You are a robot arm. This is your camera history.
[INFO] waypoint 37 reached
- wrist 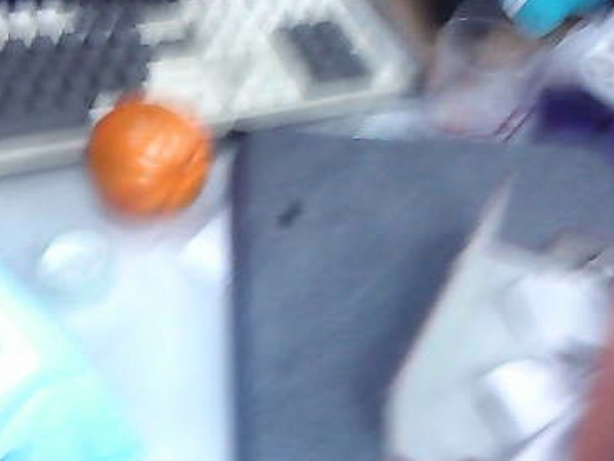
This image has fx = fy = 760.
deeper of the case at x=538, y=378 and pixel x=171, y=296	pixel x=171, y=296
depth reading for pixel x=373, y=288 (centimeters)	44.0
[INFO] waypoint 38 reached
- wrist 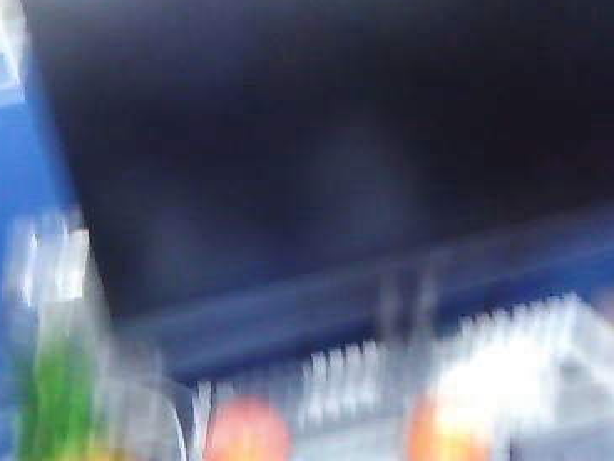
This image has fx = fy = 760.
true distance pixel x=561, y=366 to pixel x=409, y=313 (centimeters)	16.7
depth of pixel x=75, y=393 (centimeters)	60.1
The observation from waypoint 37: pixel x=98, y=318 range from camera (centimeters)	43.5
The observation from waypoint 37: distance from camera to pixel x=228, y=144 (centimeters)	54.4
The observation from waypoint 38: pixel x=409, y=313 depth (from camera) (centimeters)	83.3
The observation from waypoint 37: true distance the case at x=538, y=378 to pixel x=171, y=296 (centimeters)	21.2
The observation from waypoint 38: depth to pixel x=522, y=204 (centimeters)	72.8
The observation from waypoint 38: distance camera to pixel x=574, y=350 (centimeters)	76.7
